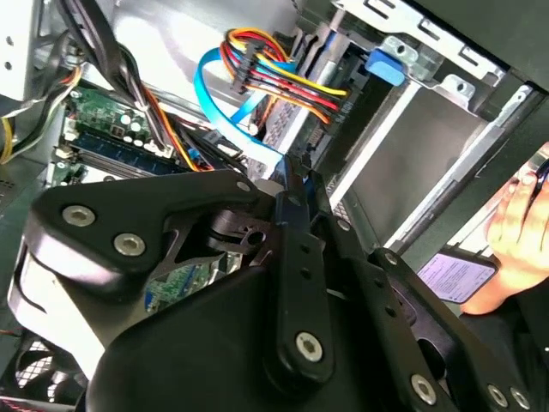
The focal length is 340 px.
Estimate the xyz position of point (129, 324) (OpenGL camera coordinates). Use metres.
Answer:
(-0.030, -0.025, -0.070)

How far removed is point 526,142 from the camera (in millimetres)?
156

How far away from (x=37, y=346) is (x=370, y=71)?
15.12 inches

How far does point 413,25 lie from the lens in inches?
5.10

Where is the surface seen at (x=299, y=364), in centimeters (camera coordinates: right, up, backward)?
(0.5, -2.9, -6.1)

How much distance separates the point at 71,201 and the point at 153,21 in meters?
0.250

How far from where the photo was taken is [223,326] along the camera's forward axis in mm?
70

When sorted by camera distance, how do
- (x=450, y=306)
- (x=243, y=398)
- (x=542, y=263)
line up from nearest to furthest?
(x=243, y=398) → (x=542, y=263) → (x=450, y=306)

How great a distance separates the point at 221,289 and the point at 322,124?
11.4 centimetres

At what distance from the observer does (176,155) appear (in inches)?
11.78

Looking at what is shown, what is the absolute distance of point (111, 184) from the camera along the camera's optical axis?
85 mm

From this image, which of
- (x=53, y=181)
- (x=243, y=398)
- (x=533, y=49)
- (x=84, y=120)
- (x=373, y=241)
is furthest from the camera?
(x=53, y=181)

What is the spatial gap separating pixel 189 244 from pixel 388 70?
0.110 m

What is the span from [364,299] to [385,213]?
168 mm

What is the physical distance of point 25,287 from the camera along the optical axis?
7.8 centimetres

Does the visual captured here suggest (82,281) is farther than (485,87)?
No

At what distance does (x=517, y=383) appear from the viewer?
0.089 metres

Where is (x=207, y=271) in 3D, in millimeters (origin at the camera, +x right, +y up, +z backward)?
(-65, -67, -335)

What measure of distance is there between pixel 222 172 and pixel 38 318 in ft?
0.217

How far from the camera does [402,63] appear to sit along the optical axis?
148 millimetres

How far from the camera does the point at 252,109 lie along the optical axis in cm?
25.9

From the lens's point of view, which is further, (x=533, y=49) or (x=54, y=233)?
(x=533, y=49)

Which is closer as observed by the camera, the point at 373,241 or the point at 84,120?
the point at 373,241
